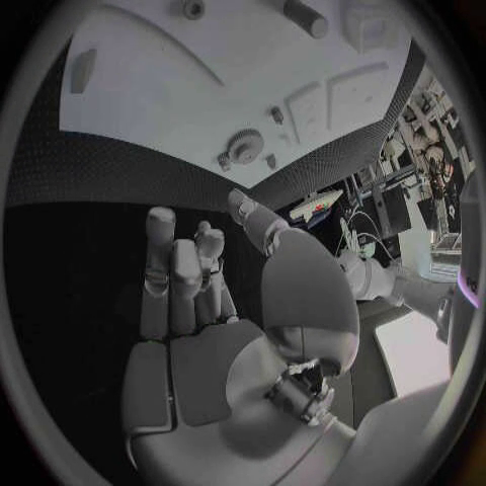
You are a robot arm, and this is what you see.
<question>the small grey gear at (245,146), width</question>
<answer>about 6 centimetres</answer>
<question>How far away does the small grey gear at (245,146) sit from the point where this was shot?</question>
<answer>about 19 centimetres</answer>
